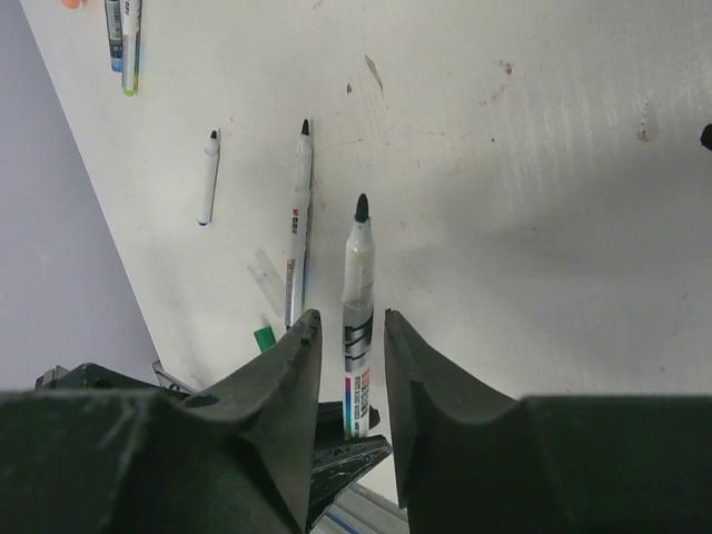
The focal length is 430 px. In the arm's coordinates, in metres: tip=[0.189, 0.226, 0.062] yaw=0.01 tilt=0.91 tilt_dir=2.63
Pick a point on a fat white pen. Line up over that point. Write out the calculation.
Fat white pen: at (214, 144)
Going straight down, the gripper lands at: (438, 278)
Error right in the image ≈ -0.180 m
Error up in the image ≈ 0.029 m
Image right, in the arm's axes = (cos(yaw), sin(yaw)) = (cos(0.01), sin(0.01)) = (1.000, 0.010)
Image up, in the arm's axes = (-sin(yaw), cos(yaw)) = (-0.010, 1.000)
Move = error right · image right + error up · image up = -0.180 · (1.000, 0.010) + 0.029 · (-0.010, 1.000) = (-0.180, 0.027) m
Target = tip + move = (0.189, 0.226) + (-0.180, 0.027) = (0.009, 0.253) m
Length of the move = √((-0.180)² + 0.027²) = 0.182 m
Already lined up (within 0.02 m)? 0.182 ≥ 0.02, so no
